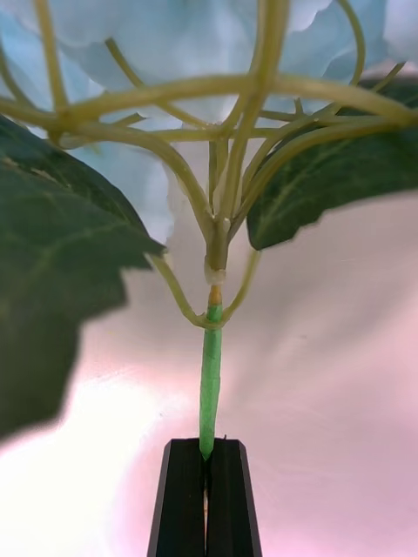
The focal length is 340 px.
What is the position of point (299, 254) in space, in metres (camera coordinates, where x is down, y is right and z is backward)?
(-0.008, 0.031, -0.116)

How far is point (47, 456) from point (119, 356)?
0.161 ft

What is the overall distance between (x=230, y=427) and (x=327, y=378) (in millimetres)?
40

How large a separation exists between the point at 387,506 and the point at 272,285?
0.334 ft

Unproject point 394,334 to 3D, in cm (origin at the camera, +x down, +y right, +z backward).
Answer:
(2.0, 6.7, -12.1)

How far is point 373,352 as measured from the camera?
12.2 cm

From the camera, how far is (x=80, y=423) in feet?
0.41

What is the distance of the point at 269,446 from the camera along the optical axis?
12.7cm

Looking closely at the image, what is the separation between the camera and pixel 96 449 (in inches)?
4.95

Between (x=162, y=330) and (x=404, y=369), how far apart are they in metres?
0.09

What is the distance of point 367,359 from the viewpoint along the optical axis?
0.402 ft

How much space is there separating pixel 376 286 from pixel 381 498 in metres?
0.09

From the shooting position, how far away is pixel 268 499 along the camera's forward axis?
13.1 centimetres

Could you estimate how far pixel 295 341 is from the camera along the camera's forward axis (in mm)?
120

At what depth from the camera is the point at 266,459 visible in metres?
0.13

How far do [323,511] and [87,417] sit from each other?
0.324ft

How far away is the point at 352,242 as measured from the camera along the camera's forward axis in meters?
0.12

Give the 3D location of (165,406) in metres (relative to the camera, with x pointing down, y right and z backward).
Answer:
(0.046, -0.015, -0.123)
